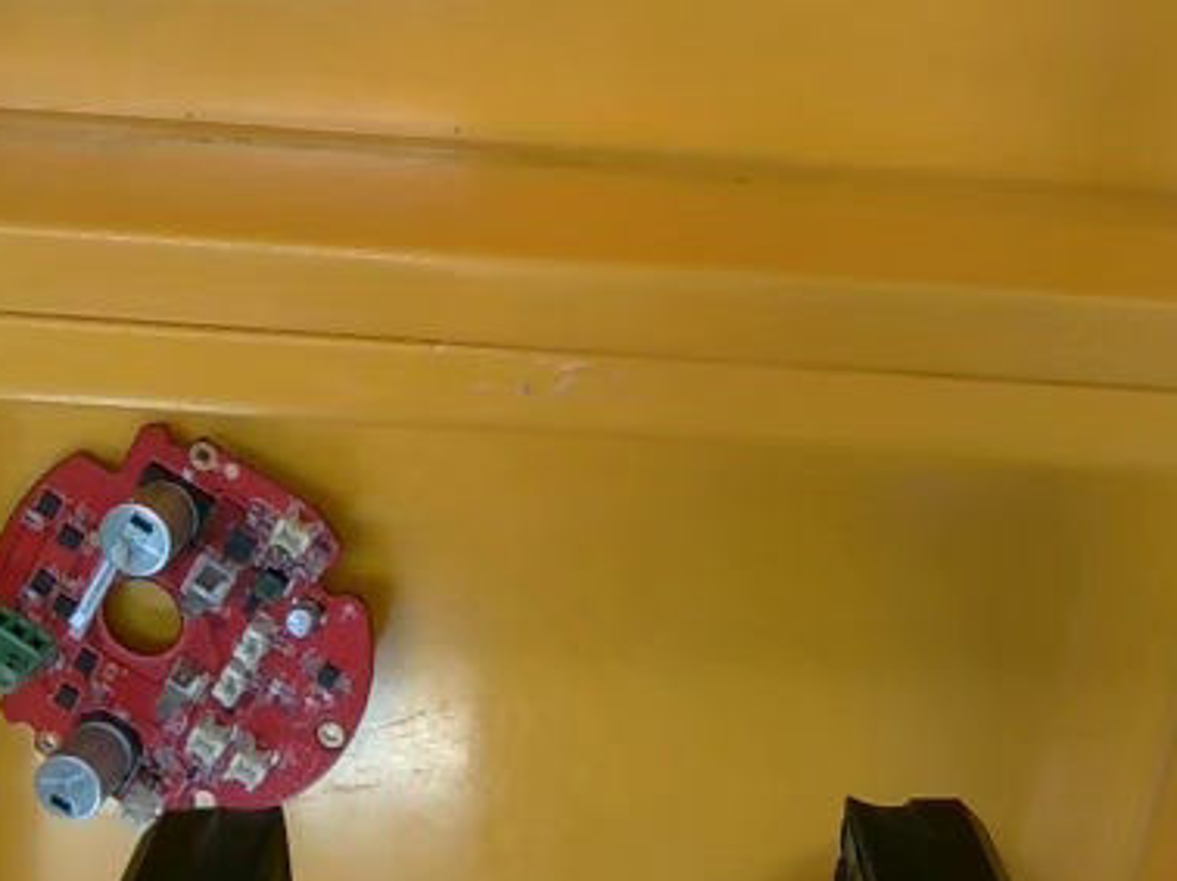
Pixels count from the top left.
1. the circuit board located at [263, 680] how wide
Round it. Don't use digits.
nine centimetres
